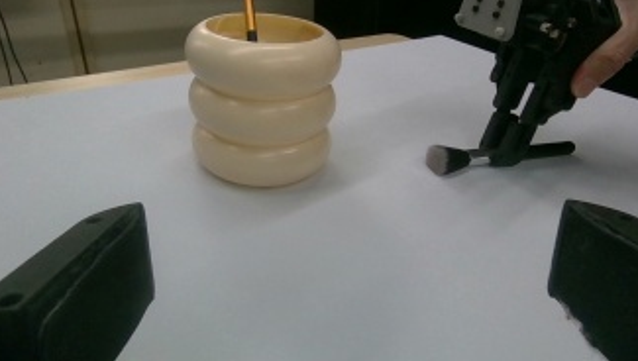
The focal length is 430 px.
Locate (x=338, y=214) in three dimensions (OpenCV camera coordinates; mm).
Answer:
(13, 23, 282)

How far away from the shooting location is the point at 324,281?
23.1cm

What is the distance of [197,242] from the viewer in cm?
24.8

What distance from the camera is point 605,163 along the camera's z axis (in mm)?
382

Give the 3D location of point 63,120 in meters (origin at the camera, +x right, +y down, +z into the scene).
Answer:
(-0.218, -0.051, 0.357)

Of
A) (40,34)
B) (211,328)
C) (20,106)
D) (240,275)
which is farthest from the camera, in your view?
(40,34)

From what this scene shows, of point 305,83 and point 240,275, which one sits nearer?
point 240,275

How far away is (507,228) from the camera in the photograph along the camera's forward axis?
0.943 ft

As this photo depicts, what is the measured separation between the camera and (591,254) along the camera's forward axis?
0.079 metres

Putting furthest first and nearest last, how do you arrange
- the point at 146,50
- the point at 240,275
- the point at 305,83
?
the point at 146,50
the point at 305,83
the point at 240,275

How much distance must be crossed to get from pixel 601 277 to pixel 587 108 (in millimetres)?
492

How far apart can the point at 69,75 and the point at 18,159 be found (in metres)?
1.287

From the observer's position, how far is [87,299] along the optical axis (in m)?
0.065

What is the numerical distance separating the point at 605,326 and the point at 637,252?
0.016 m

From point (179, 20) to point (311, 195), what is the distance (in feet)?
4.916

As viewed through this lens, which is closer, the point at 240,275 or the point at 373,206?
the point at 240,275

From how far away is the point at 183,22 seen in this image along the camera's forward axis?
1.582 metres

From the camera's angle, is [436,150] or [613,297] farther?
[436,150]

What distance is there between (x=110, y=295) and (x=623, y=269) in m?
0.088

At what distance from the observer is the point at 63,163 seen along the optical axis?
0.994 ft

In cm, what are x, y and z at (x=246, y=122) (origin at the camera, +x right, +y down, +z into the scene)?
(-4.6, -3.6, 26.7)

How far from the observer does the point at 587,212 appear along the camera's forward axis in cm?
8.2

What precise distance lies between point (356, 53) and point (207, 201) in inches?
15.01
